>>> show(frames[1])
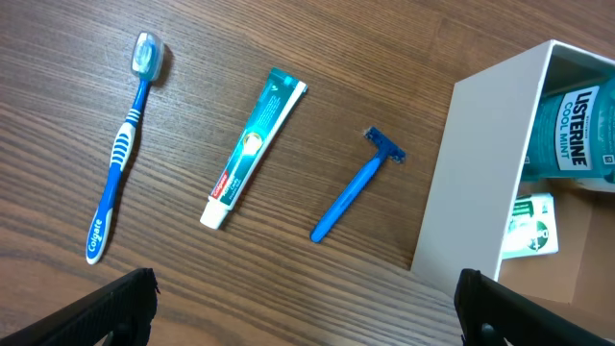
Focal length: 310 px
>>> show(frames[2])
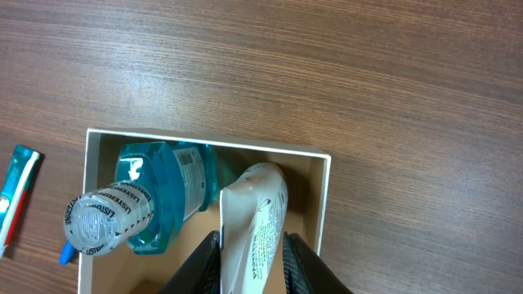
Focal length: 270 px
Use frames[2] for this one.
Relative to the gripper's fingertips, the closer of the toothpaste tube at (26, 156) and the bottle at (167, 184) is the bottle.
